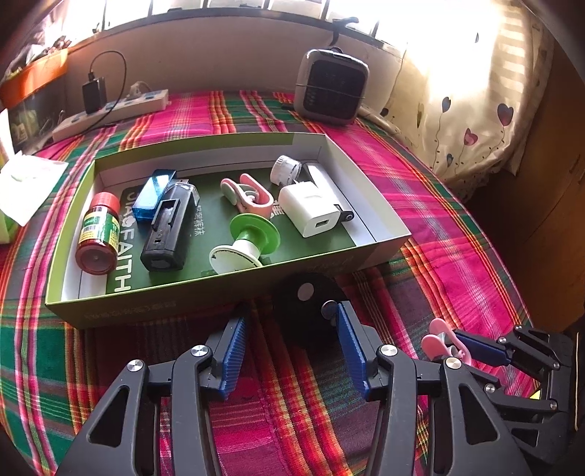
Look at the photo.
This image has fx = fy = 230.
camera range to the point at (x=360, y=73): 27.7 cm
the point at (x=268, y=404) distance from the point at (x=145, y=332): 8.1 cm
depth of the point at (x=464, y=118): 37.9 cm
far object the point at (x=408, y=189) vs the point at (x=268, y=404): the point at (x=408, y=189)
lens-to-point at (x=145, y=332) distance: 10.5 cm
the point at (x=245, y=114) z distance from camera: 31.5 cm
